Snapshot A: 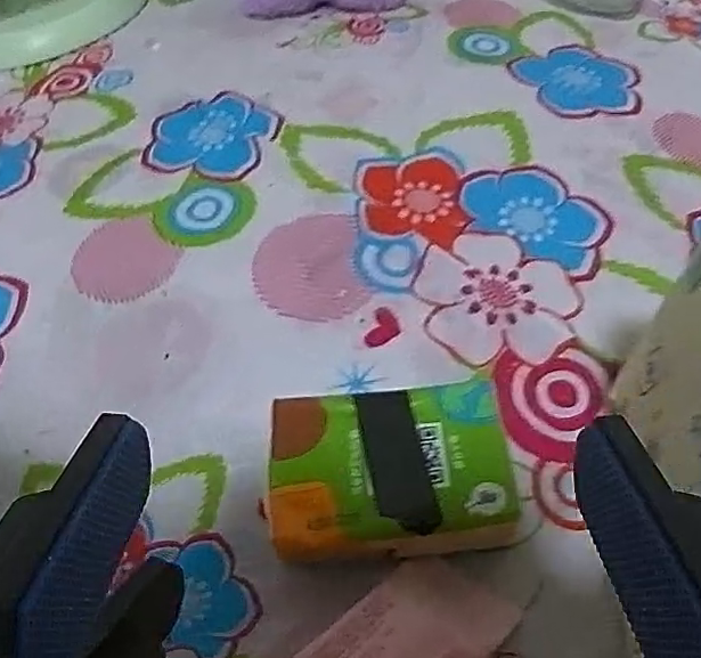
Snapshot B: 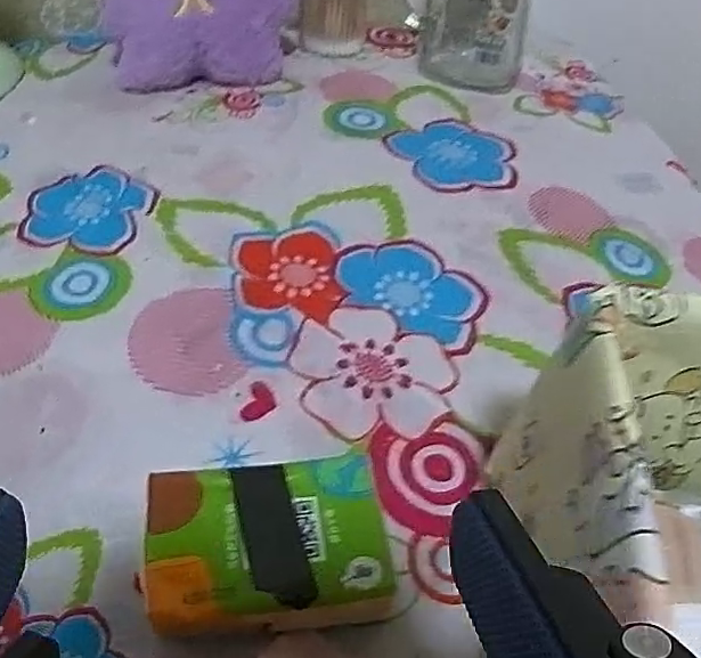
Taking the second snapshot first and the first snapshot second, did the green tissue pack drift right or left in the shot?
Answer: right
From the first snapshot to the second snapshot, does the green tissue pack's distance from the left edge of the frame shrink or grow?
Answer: shrink
